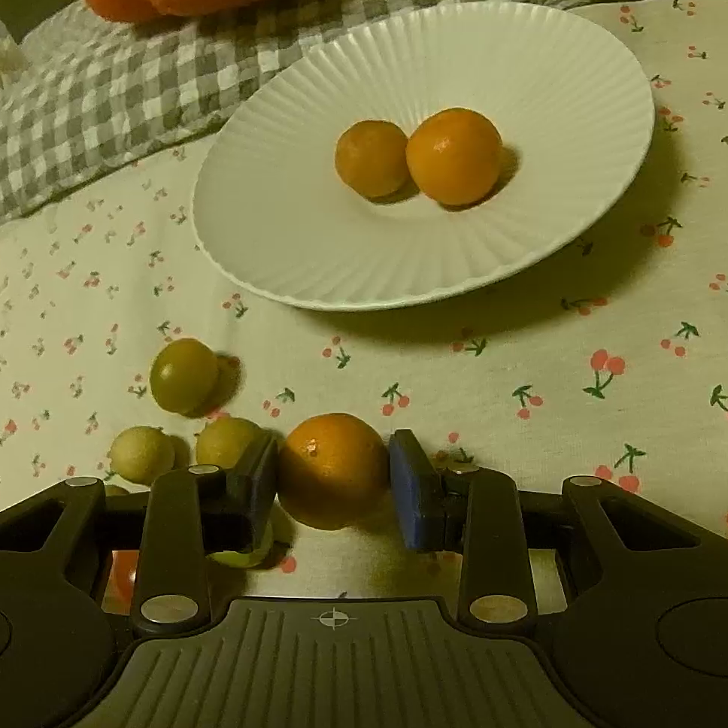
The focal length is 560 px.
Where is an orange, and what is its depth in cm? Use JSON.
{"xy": [333, 471], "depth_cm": 12.9}
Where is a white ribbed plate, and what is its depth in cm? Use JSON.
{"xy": [486, 39], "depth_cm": 26.6}
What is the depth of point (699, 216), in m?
0.190
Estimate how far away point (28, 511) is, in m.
0.076
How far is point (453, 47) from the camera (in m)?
0.278
